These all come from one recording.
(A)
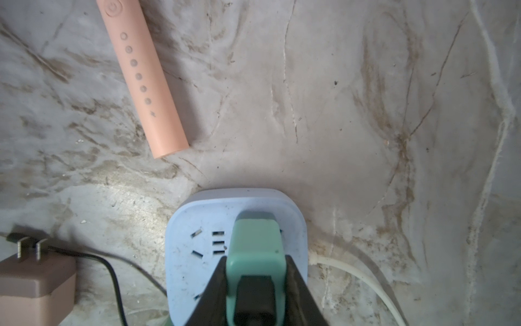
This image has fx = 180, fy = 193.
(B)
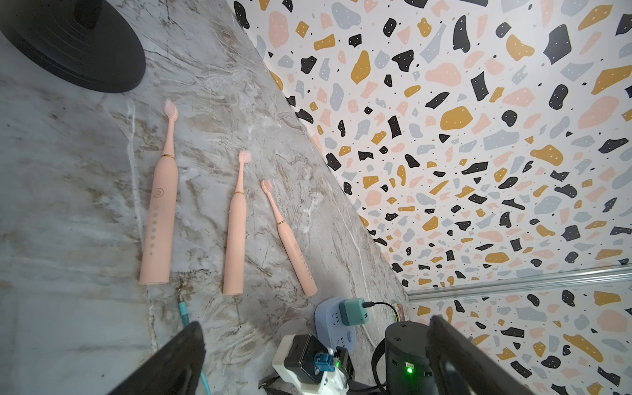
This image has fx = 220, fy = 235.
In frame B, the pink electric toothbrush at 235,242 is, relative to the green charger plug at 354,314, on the left.
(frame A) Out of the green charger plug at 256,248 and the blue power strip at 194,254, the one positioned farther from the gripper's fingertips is the blue power strip.
